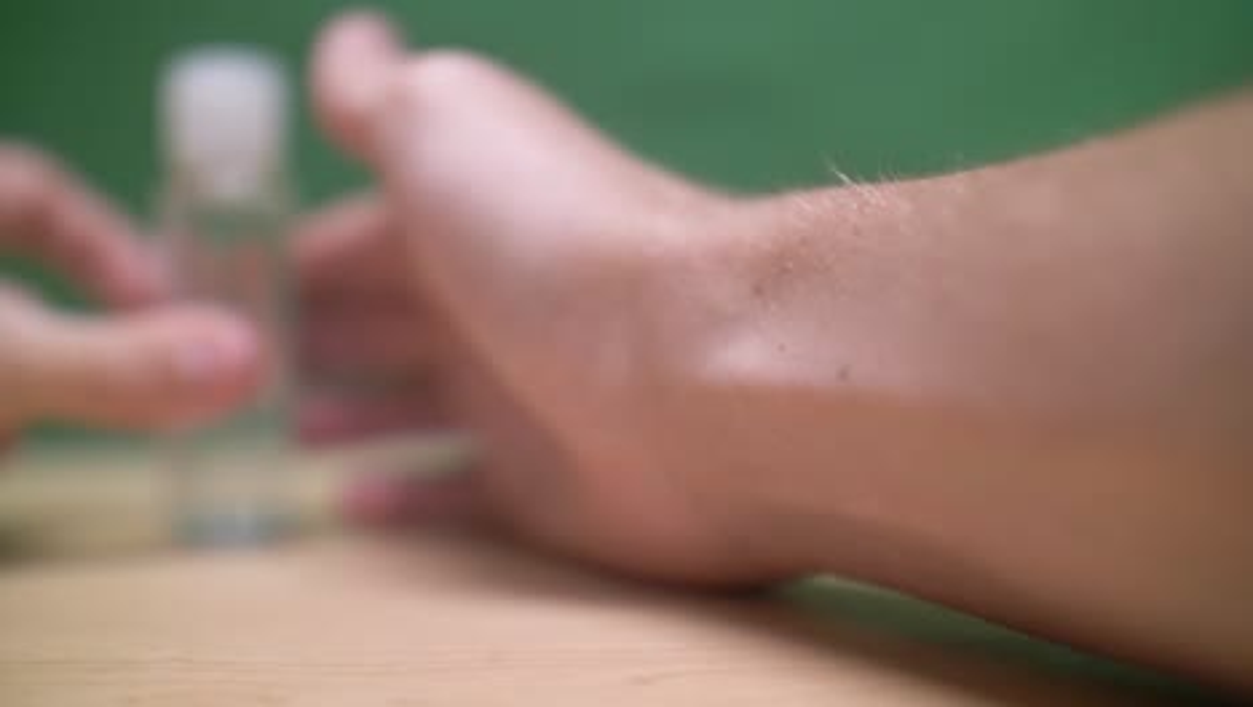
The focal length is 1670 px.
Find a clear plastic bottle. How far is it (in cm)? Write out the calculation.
Pixel: (239, 279)
Edge pixels: (223, 49), (239, 542)
Apparent size = √((239 - 223)² + (542 - 49)²) = 493 px
Physical size ≈ 10.1 cm
Distance from the camera = focal length × physical size / apparent size = 1670 × 10.1 / 493 = 34.2 cm
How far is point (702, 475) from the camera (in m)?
0.256
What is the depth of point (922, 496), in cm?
22.6
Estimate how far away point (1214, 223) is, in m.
0.198
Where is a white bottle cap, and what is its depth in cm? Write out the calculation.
Pixel: (226, 119)
Edge pixels: (218, 49), (236, 199)
Apparent size = √((236 - 218)² + (199 - 49)²) = 151 px
Physical size ≈ 2.9 cm
Distance from the camera = focal length × physical size / apparent size = 1670 × 2.9 / 151 = 32.1 cm
